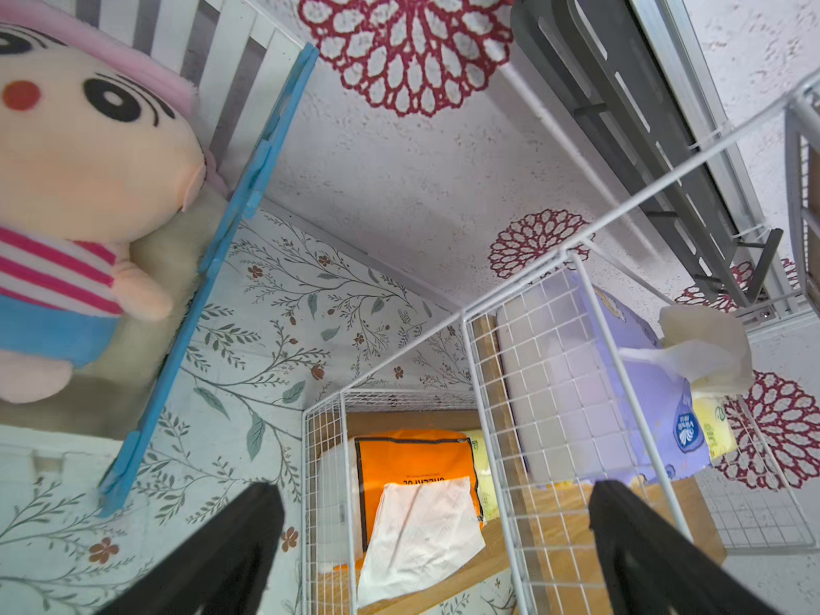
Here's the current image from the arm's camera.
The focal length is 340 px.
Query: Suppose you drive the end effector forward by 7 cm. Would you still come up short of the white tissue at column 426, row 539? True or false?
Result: True
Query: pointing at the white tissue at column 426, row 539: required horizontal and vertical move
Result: 1.6 cm left and 22.0 cm down
